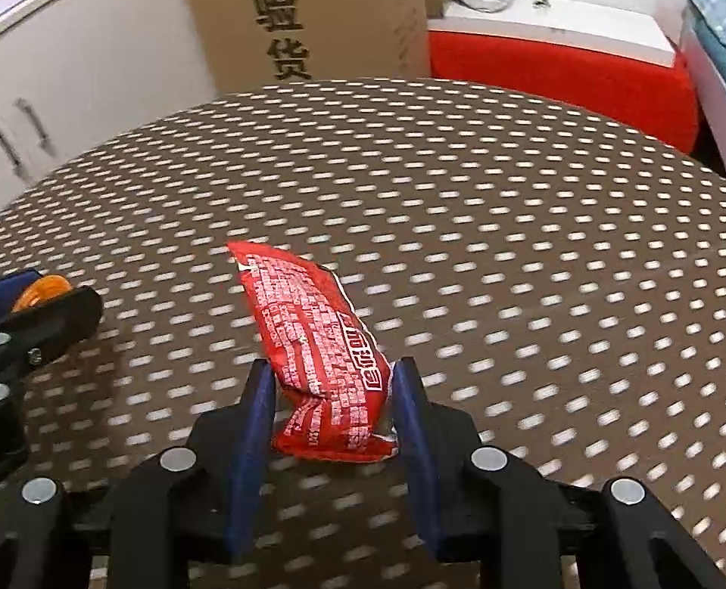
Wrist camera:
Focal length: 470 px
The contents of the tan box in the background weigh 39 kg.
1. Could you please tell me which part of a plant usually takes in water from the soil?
A plant's roots usually take in water from the soil.
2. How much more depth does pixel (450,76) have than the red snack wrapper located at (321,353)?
40 inches
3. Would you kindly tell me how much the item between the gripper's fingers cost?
Sorry, the photo can't show its price.
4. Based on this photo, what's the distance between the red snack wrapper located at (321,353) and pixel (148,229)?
5 inches
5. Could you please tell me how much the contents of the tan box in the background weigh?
The contents of the tan box weigh 39 kg.
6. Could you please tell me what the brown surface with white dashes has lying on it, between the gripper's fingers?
A small red packet with white printing is lying on the patterned surface between the gripper's fingers.
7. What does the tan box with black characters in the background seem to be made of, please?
It looks like cardboard.
